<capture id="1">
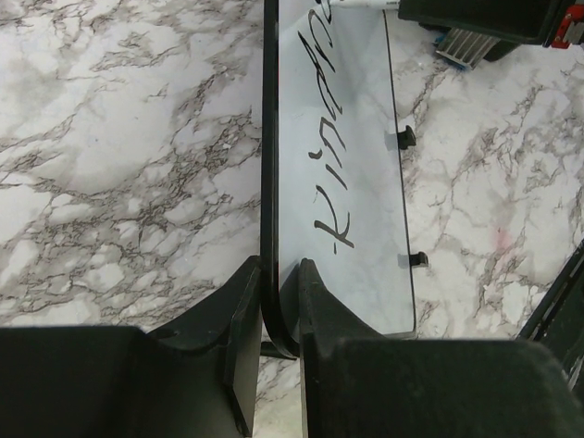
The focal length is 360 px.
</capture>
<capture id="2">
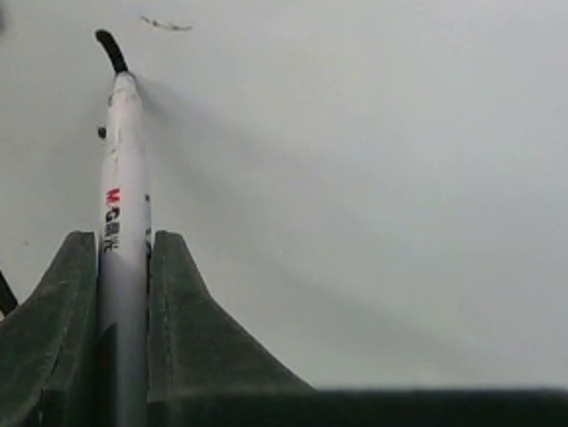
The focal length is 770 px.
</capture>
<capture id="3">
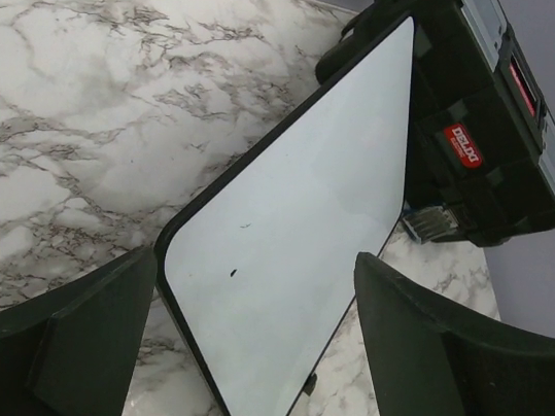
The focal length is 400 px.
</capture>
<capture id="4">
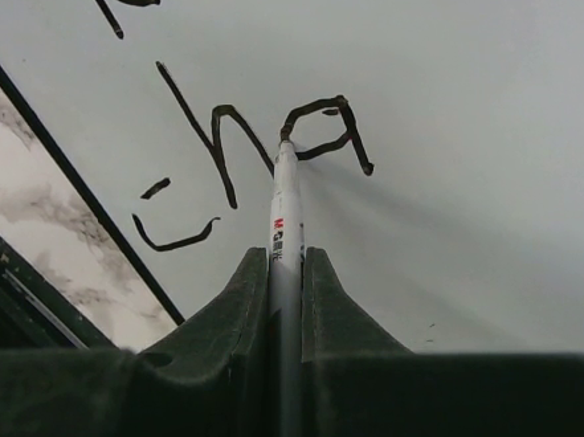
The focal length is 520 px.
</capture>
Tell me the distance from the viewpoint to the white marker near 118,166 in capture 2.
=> The depth is 155mm.
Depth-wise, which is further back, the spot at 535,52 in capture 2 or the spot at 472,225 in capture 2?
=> I think the spot at 472,225 in capture 2.
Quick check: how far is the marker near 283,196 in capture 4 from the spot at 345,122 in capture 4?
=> They're about 32mm apart.
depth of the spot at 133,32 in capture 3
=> 409mm.
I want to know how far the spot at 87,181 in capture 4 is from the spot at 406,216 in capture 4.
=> It comes to 120mm.
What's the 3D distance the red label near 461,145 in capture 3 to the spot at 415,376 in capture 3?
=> Just about 546mm.
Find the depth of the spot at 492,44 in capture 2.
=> Roughly 187mm from the viewpoint.
